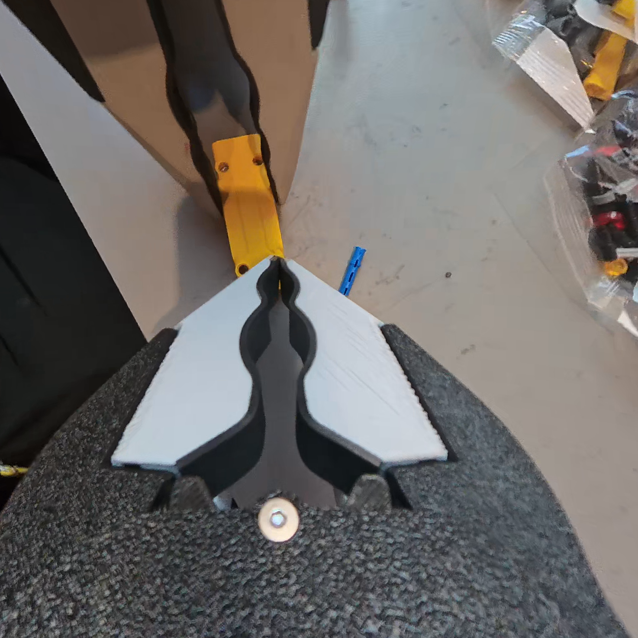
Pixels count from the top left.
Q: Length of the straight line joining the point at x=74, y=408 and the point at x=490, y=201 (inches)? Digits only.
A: 11.9
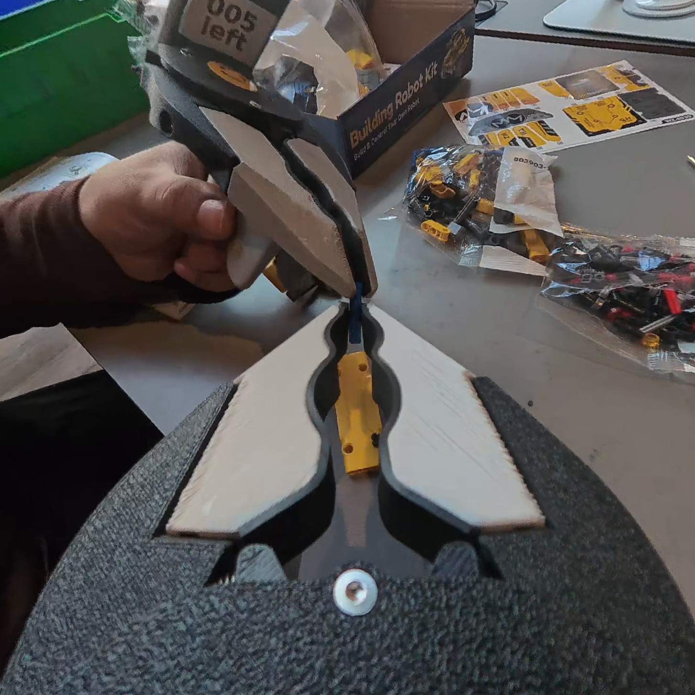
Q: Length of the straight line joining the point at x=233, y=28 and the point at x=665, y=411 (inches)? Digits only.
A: 11.5
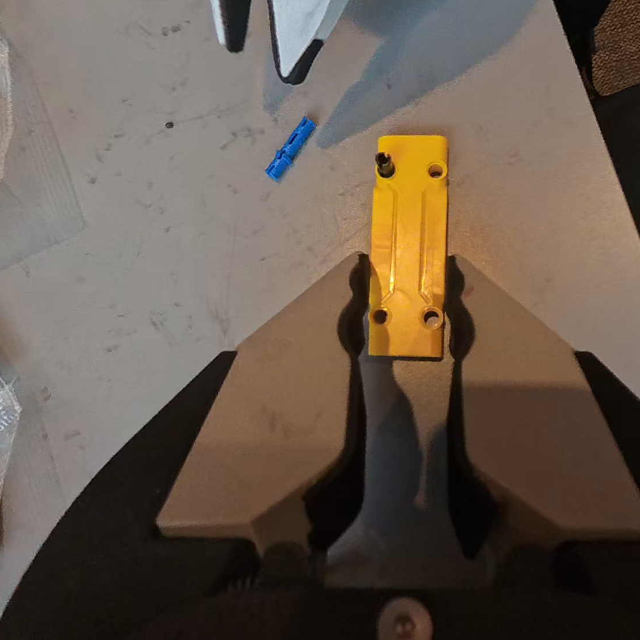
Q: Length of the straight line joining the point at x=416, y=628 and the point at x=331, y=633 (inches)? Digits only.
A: 0.4
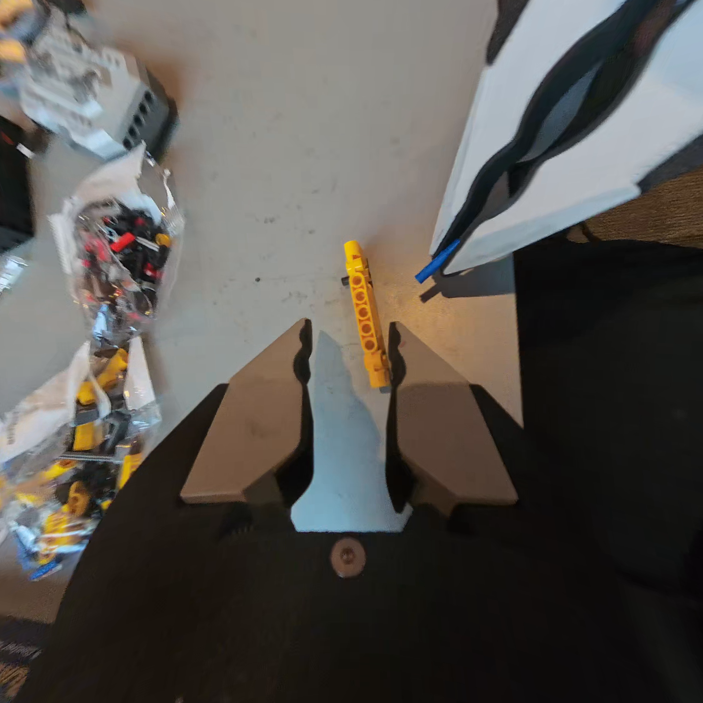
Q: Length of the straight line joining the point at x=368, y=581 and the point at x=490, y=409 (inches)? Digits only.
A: 2.2
